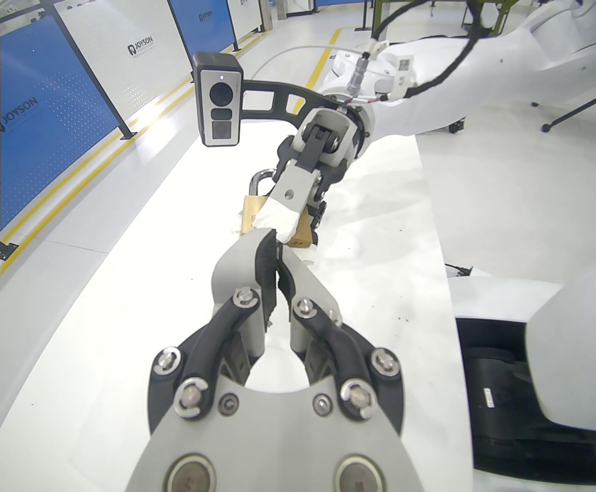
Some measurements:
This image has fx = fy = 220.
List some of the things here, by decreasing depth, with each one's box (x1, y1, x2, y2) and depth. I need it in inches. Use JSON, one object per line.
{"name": "white partition panel", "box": [286, 0, 313, 14], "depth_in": 169.1}
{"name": "white partition panel", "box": [227, 0, 262, 40], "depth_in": 141.1}
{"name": "blue partition panel", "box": [170, 0, 234, 56], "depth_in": 111.0}
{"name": "white partition panel", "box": [56, 0, 191, 118], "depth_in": 80.7}

